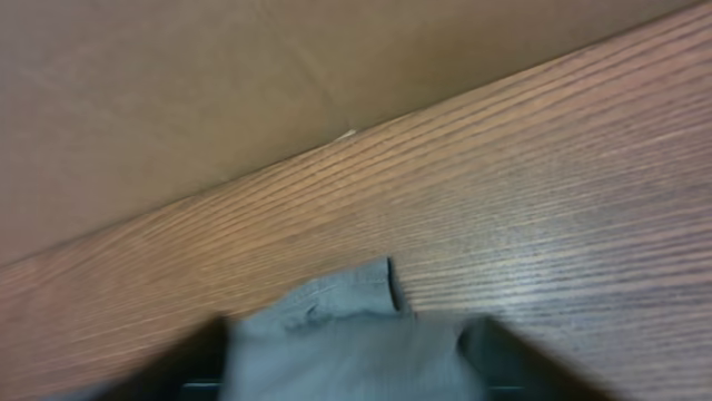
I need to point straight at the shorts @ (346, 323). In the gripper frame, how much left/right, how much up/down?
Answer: left: 0.5 cm and down: 11.0 cm
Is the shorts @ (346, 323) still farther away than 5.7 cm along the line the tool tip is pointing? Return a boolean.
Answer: true
